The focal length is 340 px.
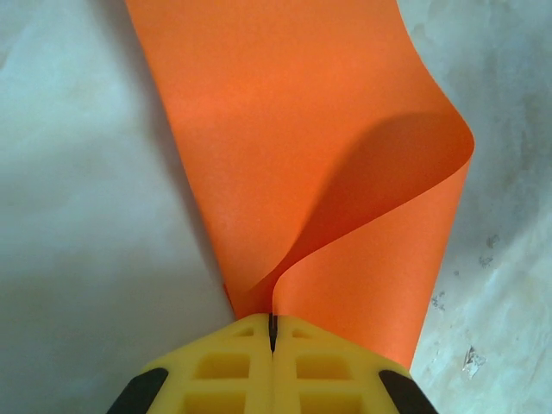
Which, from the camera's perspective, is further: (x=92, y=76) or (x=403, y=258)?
(x=403, y=258)

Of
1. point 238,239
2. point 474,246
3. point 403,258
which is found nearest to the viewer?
point 238,239

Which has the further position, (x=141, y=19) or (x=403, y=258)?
(x=403, y=258)

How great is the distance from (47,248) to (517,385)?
220 millimetres

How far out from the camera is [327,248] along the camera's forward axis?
0.322 ft

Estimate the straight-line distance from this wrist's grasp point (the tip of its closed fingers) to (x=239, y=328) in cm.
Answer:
1.6

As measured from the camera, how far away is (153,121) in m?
0.080

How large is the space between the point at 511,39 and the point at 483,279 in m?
0.117

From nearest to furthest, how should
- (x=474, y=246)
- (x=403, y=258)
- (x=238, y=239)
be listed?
(x=238, y=239) < (x=403, y=258) < (x=474, y=246)

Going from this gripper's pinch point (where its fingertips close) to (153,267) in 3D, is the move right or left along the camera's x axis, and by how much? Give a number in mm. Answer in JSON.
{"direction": "left", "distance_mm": 29}

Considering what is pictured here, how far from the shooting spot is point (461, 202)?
14.5 cm

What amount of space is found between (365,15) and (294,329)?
100mm

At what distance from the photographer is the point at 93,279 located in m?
0.074

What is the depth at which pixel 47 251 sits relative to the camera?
0.070 metres

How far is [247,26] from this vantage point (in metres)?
0.088

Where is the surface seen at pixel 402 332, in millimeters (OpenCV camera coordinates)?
(45, 41, 114)

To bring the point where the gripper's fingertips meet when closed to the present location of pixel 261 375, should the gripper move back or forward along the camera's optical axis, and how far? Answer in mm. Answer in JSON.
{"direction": "back", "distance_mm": 31}

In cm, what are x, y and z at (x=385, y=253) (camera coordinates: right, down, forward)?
(3.6, 1.4, 10.7)

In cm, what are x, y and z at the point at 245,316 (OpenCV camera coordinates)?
(-0.7, 2.8, 8.9)

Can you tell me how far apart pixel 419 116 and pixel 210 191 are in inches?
3.30

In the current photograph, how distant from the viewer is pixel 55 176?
0.229 ft

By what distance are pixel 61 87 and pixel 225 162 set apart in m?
0.039

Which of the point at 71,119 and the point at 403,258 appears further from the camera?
the point at 403,258

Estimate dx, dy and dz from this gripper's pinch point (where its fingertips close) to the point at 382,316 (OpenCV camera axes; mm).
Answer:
(35, 0, 14)

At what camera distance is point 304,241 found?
9.7cm

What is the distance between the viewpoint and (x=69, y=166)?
7.1 cm
